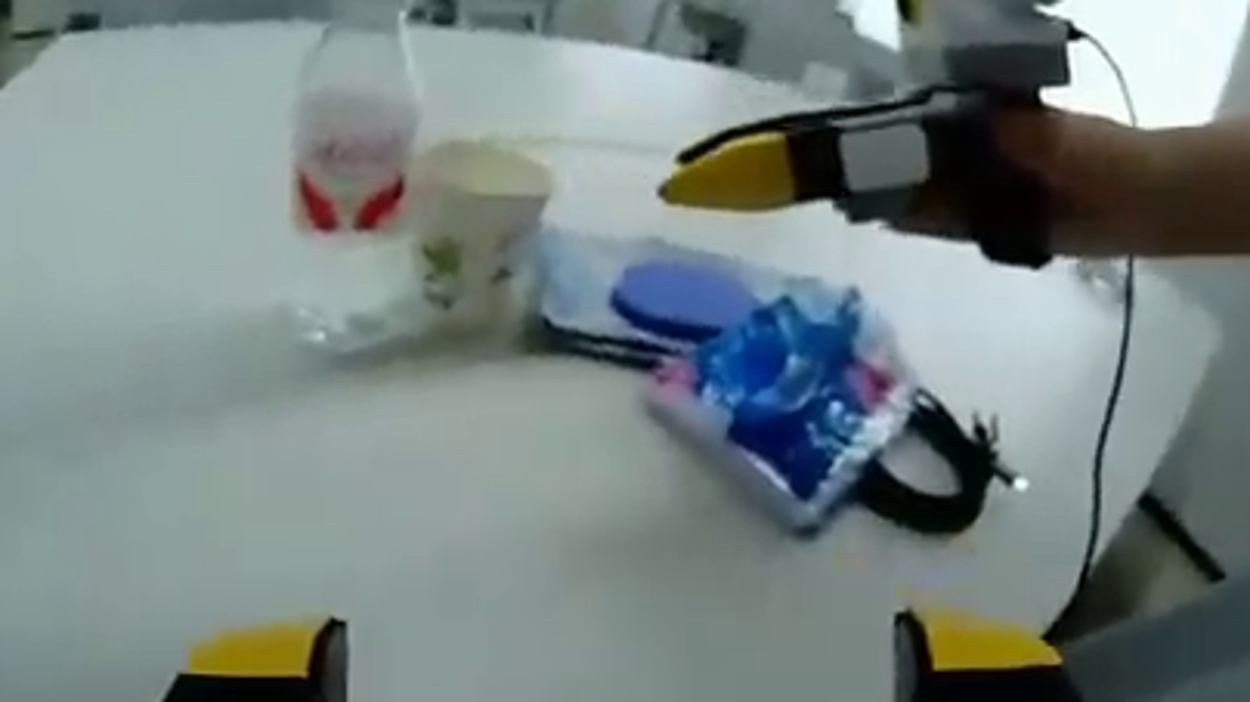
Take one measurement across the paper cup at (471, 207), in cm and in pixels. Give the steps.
True span ~ 9.5 cm
Endpoints: (433, 315), (494, 146)
Span in pixels = sqrt((494 - 433)**2 + (315 - 146)**2) = 180 px
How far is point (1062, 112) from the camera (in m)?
0.207
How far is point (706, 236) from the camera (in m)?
0.523
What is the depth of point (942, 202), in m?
0.255
